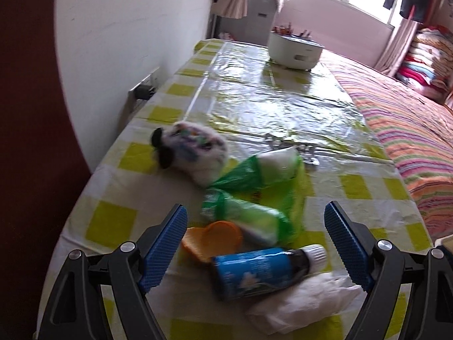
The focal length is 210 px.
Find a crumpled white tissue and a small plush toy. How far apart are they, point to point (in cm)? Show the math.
Crumpled white tissue: pixel (306, 299), depth ≈ 13.8 cm
Small plush toy: pixel (189, 149), depth ≈ 23.6 cm
Gap across the image ≈ 17.8 cm
Depth gap = 23.6 − 13.8 = 9.8 cm
Straight-line distance = √(gap across the image² + depth gap²) = √(17.8² + 9.8²) = 20.3 cm
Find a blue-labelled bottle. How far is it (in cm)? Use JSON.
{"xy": [256, 266], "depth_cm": 14.8}
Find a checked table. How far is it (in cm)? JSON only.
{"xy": [289, 109], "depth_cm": 46.4}
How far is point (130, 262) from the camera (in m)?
0.061
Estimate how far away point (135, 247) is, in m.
0.068
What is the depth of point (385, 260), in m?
0.060
